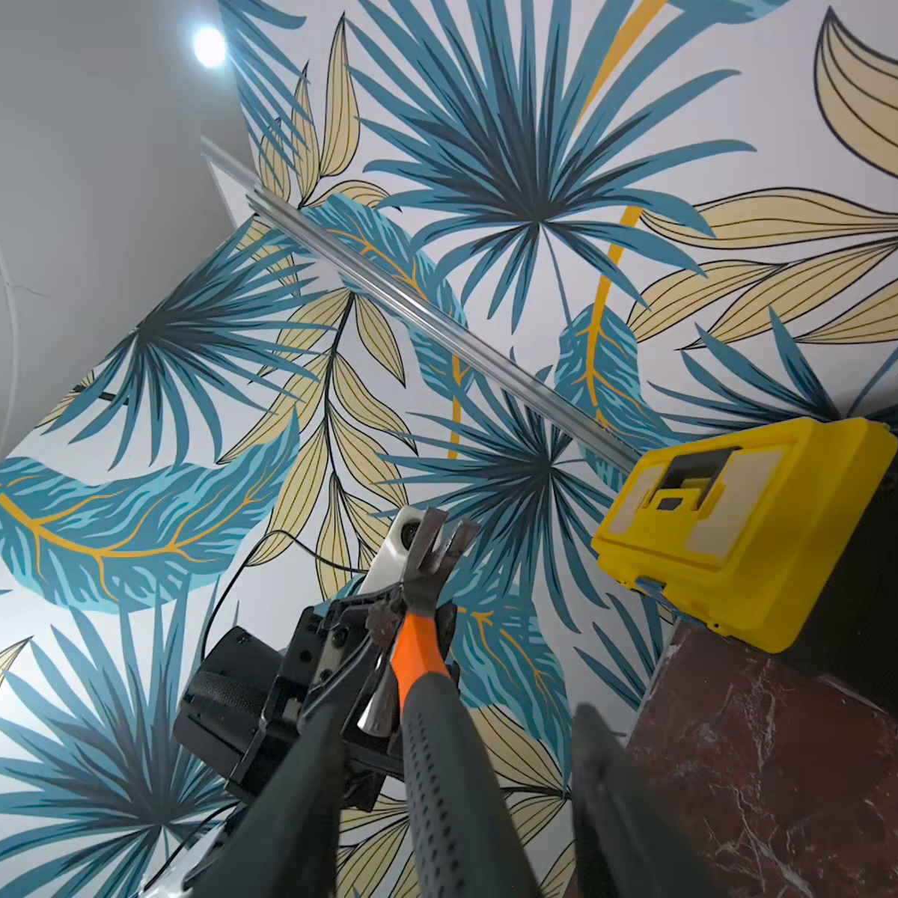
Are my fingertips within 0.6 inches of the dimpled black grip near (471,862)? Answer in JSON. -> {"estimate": false}
